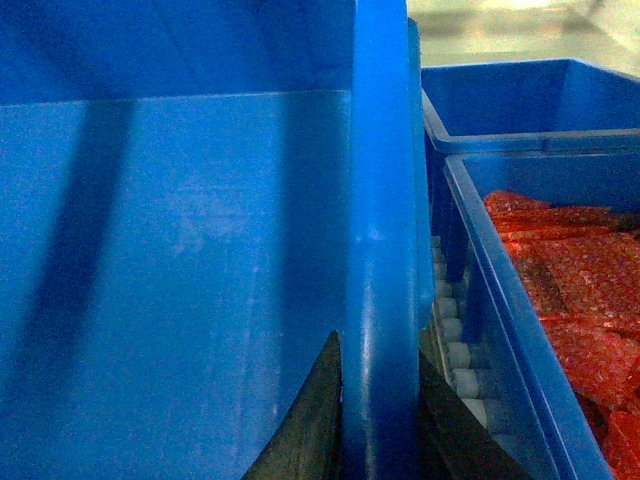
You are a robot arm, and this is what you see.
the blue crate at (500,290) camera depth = 26.9 centimeters
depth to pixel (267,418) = 22.1 centimeters
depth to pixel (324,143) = 28.5 centimeters
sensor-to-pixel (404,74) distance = 10.4 centimeters
